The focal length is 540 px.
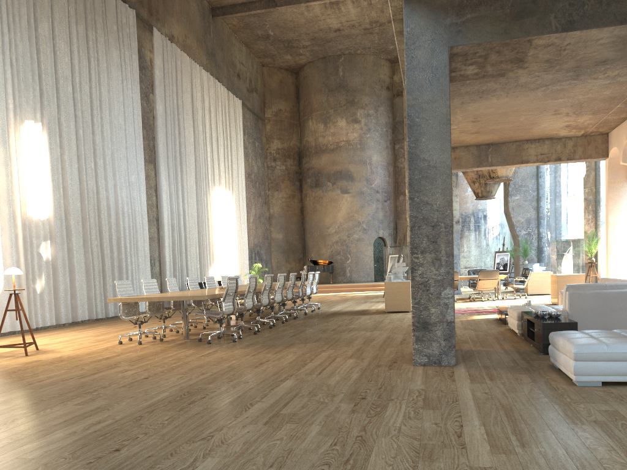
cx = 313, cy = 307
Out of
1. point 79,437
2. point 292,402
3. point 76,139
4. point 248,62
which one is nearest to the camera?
point 79,437

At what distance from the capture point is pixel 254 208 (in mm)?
25725

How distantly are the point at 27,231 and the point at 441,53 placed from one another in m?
9.20

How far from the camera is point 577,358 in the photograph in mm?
4498

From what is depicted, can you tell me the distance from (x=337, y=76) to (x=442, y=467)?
87.4 ft

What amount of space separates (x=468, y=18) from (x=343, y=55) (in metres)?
23.0

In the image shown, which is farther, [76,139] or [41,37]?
[76,139]

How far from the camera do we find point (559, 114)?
1032 cm

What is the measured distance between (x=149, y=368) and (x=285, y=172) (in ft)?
76.8

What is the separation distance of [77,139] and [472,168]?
943cm

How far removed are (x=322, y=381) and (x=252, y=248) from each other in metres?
20.7

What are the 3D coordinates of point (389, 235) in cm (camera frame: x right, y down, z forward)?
(392, -370, 2770)

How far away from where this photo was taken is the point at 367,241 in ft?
88.8

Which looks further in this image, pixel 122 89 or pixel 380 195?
pixel 380 195

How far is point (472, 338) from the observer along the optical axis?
773 cm

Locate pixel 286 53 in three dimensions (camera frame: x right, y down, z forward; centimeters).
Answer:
(-129, -1229, 2601)

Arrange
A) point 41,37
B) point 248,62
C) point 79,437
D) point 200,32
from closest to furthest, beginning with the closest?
point 79,437 → point 41,37 → point 200,32 → point 248,62

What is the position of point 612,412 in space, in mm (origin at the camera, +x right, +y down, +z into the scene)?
(2065, 726, 3715)

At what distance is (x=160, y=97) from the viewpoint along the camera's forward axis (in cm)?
1675

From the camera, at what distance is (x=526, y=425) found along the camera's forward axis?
11.5 feet

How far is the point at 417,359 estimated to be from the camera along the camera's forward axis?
226 inches

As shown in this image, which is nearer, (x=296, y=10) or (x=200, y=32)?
(x=200, y=32)

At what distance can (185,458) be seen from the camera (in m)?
3.14
